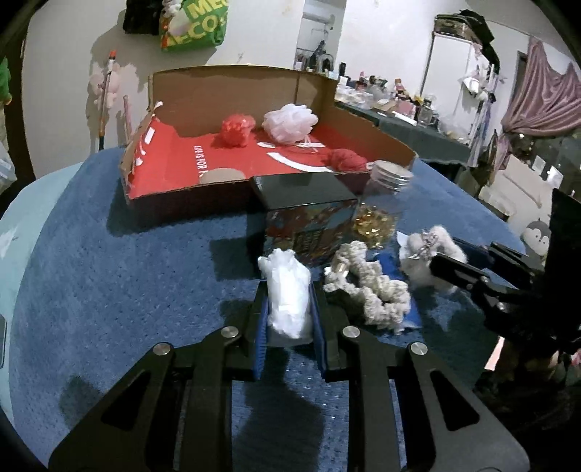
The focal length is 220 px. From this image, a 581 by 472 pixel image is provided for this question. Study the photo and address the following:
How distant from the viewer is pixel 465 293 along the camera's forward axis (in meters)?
0.17

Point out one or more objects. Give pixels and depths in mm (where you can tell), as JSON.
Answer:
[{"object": "pale pink mesh pouf", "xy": [291, 122]}, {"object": "blue blanket", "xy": [109, 291], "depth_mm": 125}, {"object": "red yarn ball", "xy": [347, 160], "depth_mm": 302}, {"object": "crumpled white plastic wad", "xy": [289, 291], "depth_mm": 103}, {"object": "red pouf", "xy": [236, 129], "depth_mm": 313}]

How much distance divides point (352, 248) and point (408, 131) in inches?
39.94

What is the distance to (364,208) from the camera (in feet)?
0.66

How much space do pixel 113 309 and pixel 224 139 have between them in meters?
0.29

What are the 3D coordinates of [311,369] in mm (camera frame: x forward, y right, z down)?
(116, 14, 82)

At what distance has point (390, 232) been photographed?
0.20 meters

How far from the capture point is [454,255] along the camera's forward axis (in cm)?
15.6

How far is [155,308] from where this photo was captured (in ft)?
0.42

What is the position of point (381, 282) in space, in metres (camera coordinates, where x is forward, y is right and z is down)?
(0.143, 0.064, 0.035)

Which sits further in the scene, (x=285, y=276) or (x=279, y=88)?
(x=279, y=88)

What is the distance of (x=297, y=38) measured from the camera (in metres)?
0.95

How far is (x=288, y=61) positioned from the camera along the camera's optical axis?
3.435ft

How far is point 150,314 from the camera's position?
0.12 metres

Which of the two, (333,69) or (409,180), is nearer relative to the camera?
(409,180)

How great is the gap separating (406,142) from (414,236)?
3.248 feet

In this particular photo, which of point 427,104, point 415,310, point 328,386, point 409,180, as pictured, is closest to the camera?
point 328,386

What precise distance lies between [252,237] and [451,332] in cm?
18.5
